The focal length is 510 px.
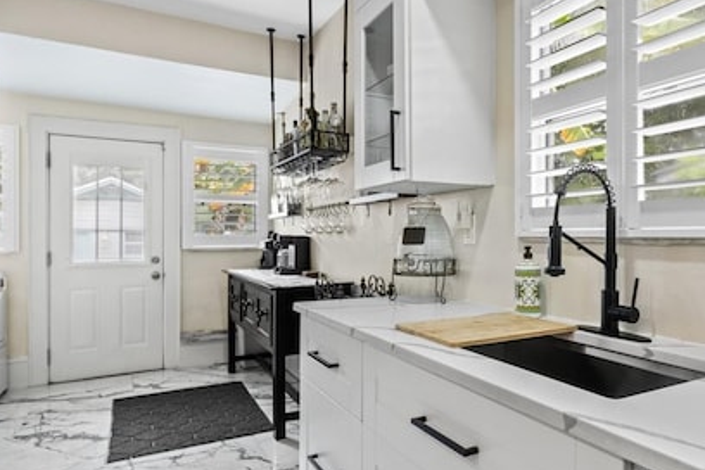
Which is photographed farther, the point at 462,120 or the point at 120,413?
the point at 120,413

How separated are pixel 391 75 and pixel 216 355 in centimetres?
365

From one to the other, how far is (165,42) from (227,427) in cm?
257

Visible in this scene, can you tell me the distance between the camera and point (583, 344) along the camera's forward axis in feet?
4.43

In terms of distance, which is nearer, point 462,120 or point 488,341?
point 488,341

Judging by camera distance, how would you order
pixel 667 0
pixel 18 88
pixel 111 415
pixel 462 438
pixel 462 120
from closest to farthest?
pixel 462 438 → pixel 667 0 → pixel 462 120 → pixel 111 415 → pixel 18 88

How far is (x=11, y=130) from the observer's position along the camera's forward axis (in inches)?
175

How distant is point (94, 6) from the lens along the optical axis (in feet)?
11.7

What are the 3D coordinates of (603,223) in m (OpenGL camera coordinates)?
(0.77, 0.03, -1.45)

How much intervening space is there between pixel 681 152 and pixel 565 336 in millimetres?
600

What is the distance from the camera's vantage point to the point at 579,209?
1542 millimetres

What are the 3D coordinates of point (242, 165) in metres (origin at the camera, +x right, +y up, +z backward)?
(-1.02, 0.67, -5.16)

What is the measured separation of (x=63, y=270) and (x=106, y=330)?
0.61 meters

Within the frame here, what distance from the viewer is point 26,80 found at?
4.16 m

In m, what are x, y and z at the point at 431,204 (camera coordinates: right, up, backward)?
(0.37, 0.14, -2.30)

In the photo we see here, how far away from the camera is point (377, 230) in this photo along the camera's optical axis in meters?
2.93

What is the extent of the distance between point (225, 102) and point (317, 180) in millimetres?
1323

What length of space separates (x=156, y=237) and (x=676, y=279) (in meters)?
4.45

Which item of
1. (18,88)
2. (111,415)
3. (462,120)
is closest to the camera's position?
(462,120)

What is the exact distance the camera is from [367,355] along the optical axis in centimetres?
152

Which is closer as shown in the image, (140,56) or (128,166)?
(140,56)

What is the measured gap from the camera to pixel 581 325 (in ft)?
4.82

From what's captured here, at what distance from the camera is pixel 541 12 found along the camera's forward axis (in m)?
1.71
